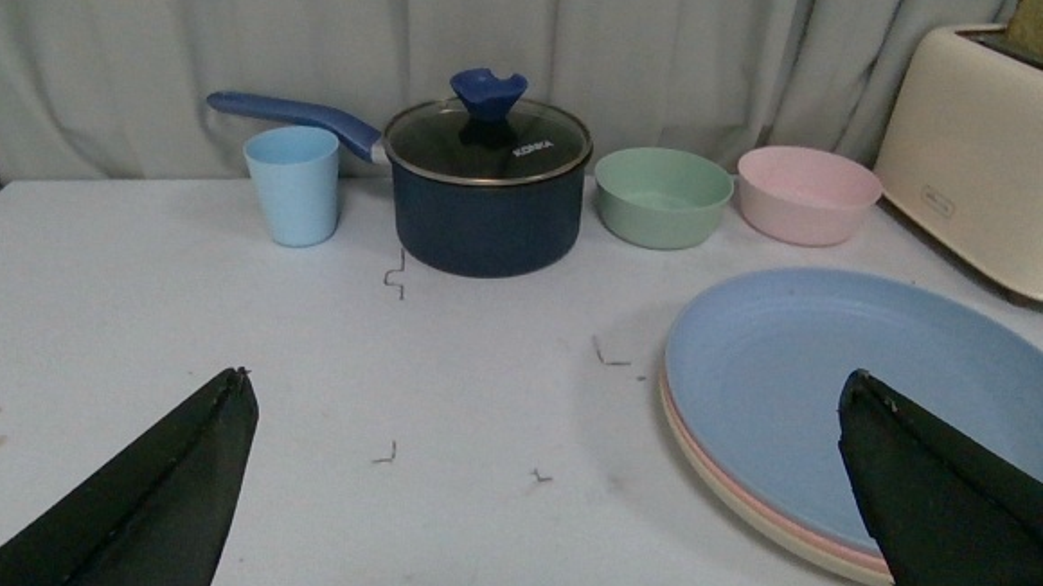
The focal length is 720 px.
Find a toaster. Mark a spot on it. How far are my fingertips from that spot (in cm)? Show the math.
Where the fingertips would meet: at (529, 375), depth ≈ 10.2 cm
Toaster: at (961, 151), depth ≈ 58.0 cm
Forward = object depth − fingertip depth = 58.0 − 10.2 = 47.8 cm
Right of the fingertips ≈ 39.5 cm
Down from the fingertips ≈ -8.1 cm
Straight-line distance = √(forward² + right² + down²) = √(47.8² + 39.5² + (-8.1)²) = 62.5 cm
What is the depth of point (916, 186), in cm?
63.0
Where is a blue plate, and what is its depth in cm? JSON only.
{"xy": [765, 349], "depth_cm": 48.4}
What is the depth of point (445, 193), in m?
0.532
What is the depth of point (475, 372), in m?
0.479
